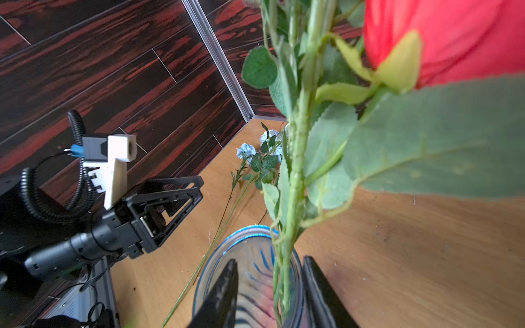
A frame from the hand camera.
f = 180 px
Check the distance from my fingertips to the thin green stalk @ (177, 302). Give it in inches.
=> 17.3 inches
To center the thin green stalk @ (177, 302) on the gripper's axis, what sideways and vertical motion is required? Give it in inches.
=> left by 7.8 inches and down by 13.9 inches
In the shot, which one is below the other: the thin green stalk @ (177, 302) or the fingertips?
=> the thin green stalk @ (177, 302)
